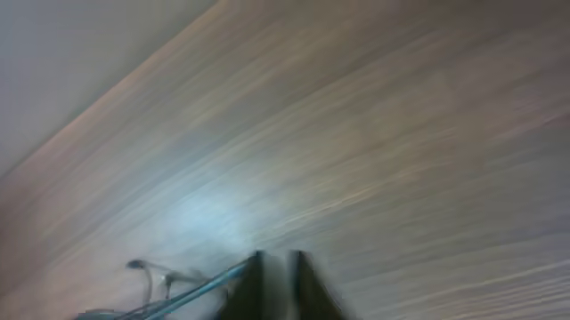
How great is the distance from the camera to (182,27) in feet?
1.620

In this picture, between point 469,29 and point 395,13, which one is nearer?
point 469,29

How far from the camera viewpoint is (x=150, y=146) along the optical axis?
492mm

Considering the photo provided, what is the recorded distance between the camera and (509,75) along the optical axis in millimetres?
294

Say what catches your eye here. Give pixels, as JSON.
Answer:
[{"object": "single cord", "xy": [207, 286]}]

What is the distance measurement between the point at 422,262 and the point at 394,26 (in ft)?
0.905

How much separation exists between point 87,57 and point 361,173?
492 mm

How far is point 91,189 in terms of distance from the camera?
544 millimetres

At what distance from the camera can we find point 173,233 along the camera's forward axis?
450 millimetres

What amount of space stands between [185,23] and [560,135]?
526mm

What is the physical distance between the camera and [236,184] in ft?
1.354

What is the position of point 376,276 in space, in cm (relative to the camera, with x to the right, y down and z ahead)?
(10.6, 13.2, 32.4)

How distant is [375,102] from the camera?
0.347 metres

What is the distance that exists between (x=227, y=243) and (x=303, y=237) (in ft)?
0.374

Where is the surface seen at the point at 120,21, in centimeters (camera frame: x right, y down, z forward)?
(-25.8, -22.1, 45.8)

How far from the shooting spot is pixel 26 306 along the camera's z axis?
0.582 meters

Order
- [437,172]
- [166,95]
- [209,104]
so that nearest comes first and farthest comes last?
[437,172]
[209,104]
[166,95]

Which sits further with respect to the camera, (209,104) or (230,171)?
(209,104)
